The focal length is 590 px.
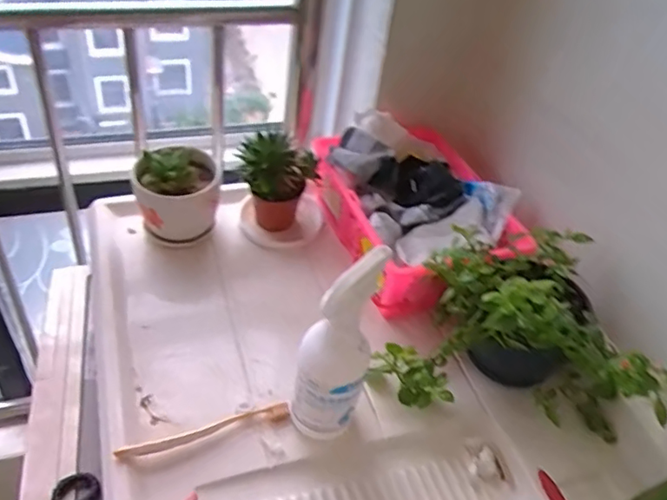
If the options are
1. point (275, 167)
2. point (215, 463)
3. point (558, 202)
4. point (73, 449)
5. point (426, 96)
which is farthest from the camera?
point (558, 202)

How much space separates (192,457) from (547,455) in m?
0.39

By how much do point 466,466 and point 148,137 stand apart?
723 mm

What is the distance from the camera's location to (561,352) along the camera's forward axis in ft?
2.10

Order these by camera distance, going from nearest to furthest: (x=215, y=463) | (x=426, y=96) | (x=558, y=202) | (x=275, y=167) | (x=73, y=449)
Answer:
(x=215, y=463)
(x=73, y=449)
(x=275, y=167)
(x=426, y=96)
(x=558, y=202)

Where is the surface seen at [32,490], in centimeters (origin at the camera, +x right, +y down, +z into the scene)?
(-33.4, 26.8, 63.8)

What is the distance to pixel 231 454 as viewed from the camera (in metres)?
0.61

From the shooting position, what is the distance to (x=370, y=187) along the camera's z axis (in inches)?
32.59

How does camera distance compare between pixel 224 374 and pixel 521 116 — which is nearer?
pixel 224 374

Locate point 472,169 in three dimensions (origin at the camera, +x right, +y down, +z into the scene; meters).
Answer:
(0.232, -0.135, 0.990)

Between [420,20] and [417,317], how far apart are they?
1.379 ft

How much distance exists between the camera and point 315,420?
61.3 centimetres

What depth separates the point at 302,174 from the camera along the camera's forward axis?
85.9 centimetres

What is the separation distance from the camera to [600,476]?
659 mm

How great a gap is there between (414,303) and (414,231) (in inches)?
3.85

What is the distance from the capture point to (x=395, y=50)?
866 mm

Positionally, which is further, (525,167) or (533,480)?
(525,167)

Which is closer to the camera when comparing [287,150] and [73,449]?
[73,449]

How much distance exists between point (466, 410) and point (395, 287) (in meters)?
0.17

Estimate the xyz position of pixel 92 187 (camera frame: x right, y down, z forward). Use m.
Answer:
(-0.414, -0.107, 0.991)

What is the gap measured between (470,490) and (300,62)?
0.63m

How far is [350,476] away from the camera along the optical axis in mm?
628

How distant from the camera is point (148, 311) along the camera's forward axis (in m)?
1.07
